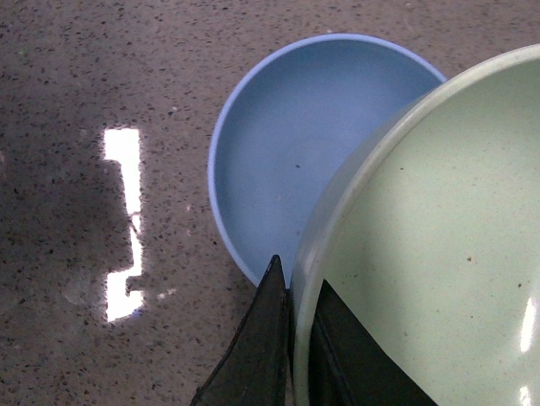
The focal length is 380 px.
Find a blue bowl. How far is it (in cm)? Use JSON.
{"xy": [320, 94], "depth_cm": 19.4}
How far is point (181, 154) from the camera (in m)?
0.210
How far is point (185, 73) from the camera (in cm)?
21.6
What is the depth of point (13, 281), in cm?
19.1
